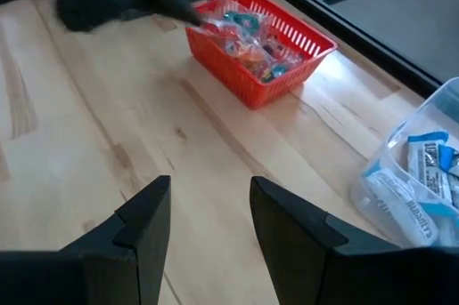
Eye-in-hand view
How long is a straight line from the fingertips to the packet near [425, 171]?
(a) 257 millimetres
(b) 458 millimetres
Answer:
a
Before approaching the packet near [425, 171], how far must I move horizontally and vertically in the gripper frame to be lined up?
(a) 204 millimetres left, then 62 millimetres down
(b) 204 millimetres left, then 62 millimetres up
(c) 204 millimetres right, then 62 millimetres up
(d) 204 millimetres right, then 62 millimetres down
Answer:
d
